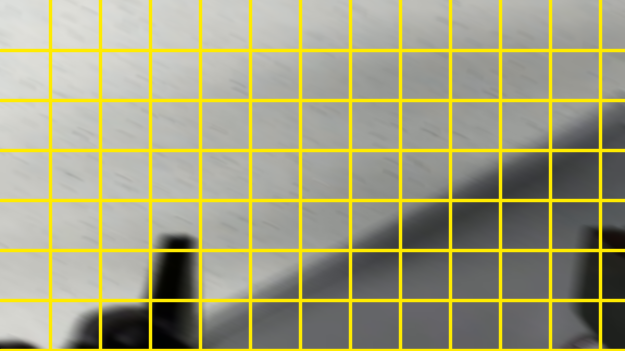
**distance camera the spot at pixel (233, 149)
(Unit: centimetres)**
37.2 centimeters

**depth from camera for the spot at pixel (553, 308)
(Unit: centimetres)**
40.9 centimeters

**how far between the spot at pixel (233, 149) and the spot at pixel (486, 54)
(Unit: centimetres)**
13.6 centimeters

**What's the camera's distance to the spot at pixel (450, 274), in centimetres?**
39.9 centimeters

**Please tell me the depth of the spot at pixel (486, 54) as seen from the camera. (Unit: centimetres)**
36.2 centimeters

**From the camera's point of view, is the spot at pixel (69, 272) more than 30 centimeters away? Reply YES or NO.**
YES

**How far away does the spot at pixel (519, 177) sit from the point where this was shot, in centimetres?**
38.1 centimeters

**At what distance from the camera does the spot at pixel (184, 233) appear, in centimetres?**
38.6 centimeters

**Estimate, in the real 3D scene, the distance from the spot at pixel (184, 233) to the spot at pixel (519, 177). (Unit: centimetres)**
18.0 centimeters

